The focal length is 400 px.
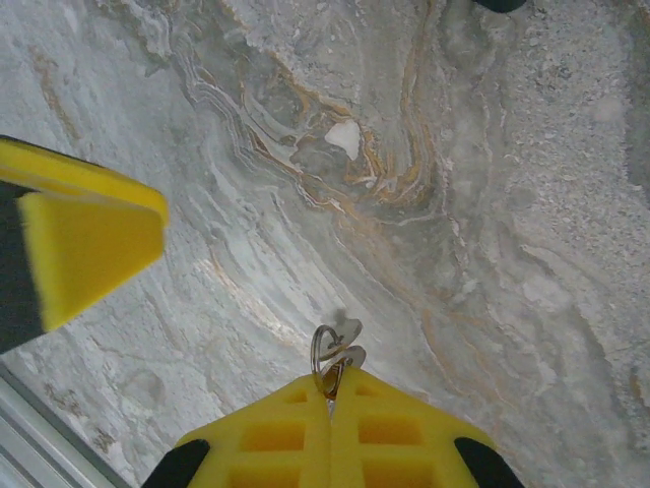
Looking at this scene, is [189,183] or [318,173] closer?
[318,173]

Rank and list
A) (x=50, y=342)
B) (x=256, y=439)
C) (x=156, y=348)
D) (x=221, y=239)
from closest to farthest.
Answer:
(x=256, y=439), (x=221, y=239), (x=156, y=348), (x=50, y=342)

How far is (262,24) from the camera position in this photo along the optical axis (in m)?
0.224

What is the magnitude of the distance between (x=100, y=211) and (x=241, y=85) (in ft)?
0.506

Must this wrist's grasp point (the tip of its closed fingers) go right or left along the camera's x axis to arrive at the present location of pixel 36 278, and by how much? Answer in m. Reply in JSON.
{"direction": "left", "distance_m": 0.070}

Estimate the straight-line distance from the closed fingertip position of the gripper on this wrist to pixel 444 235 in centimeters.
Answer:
14.0

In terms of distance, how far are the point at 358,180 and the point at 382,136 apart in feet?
0.088

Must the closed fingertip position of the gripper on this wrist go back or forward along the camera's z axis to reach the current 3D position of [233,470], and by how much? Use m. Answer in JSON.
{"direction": "back", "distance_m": 0.035}

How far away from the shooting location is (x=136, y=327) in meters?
0.273

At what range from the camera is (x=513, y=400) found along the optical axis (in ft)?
0.700

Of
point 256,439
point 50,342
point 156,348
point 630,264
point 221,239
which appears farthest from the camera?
point 50,342

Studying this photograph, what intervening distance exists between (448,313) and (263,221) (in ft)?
0.389

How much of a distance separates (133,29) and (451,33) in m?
0.192

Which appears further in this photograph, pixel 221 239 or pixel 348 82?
pixel 221 239

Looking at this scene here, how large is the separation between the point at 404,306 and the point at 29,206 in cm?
17.9

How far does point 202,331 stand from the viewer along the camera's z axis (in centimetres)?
25.9

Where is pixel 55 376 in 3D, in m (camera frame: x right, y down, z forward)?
(-0.206, 0.100, 0.298)

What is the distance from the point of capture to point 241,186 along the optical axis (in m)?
0.240

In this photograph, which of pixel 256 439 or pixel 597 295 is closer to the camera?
pixel 256 439

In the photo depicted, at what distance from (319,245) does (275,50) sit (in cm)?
11.4

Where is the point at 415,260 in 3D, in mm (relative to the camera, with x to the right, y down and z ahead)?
(49, 9, 218)

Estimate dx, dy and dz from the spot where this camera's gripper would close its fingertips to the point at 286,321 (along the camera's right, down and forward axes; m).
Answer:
(-0.025, 0.012, 0.149)

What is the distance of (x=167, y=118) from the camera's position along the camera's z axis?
0.247 metres

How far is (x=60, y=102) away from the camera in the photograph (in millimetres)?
266

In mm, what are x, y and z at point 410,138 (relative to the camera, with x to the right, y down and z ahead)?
(45, -56, 211)

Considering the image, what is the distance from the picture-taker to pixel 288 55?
0.222 m

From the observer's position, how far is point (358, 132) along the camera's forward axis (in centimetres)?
21.8
